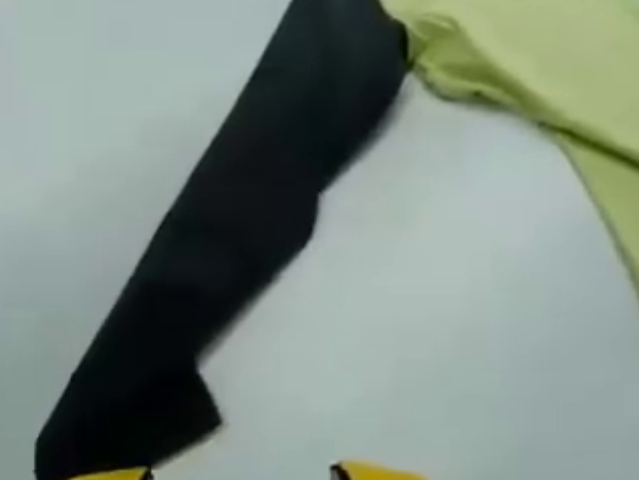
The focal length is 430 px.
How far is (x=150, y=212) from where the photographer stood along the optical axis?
0.665 feet

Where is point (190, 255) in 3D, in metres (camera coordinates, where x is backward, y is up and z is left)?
(-0.169, -0.006, 0.052)

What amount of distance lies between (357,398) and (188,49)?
0.817 feet

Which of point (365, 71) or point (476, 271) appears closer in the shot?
point (476, 271)

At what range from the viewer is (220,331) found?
6.68 inches

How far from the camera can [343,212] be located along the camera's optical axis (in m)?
0.194

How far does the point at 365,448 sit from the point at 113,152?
0.207m

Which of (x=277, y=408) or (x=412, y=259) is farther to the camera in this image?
(x=412, y=259)

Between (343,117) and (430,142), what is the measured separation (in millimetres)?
46

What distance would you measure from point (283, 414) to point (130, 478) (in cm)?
7.5

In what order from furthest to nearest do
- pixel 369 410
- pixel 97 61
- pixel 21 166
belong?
pixel 97 61, pixel 21 166, pixel 369 410

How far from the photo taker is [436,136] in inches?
8.35

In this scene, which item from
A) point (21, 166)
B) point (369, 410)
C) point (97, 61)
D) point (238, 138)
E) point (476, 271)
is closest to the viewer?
point (369, 410)

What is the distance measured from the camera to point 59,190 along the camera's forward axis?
0.715 feet

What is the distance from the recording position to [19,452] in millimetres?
144

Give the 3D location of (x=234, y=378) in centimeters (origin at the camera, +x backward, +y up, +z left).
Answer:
(-16.0, -5.4, 3.2)

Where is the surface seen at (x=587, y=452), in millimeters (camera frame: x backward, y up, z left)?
(-133, -80, -114)

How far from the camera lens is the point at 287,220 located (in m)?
0.190

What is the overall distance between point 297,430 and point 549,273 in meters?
0.127

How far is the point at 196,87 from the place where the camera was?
24.7 cm

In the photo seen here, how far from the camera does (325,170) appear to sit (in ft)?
0.669

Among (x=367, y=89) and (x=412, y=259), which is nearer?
(x=412, y=259)

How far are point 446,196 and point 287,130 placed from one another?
8.3cm
